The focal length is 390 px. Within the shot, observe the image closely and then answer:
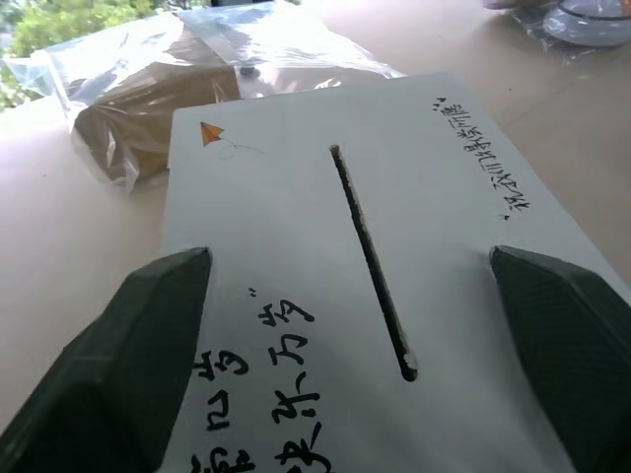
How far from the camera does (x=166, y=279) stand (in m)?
0.078

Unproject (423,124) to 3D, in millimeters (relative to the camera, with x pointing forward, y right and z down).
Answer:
(145, 39, -41)

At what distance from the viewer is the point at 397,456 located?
7.8 cm

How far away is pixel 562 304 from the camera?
72mm

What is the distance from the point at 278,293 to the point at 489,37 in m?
0.499

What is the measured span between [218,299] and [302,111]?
0.276ft

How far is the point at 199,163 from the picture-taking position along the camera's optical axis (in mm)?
133

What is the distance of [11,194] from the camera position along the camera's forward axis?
0.328 metres

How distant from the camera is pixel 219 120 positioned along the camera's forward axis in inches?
5.79

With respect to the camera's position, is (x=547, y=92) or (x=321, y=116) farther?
(x=547, y=92)

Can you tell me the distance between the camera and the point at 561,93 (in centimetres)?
39.3

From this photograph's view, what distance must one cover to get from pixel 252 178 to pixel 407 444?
0.287ft

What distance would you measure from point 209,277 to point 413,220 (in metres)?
0.061

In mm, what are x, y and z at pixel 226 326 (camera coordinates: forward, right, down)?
(95, -22, 22)

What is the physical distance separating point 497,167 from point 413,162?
28 mm

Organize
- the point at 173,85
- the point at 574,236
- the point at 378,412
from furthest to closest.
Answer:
the point at 173,85, the point at 574,236, the point at 378,412

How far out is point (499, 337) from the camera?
0.094 metres

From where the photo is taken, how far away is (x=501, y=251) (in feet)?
0.324

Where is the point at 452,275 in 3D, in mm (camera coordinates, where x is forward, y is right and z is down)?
(105, 36, 11)

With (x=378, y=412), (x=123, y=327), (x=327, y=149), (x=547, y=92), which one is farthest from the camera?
(x=547, y=92)

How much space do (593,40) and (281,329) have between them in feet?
1.748

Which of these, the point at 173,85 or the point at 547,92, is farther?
the point at 547,92

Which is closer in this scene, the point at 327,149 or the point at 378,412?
the point at 378,412
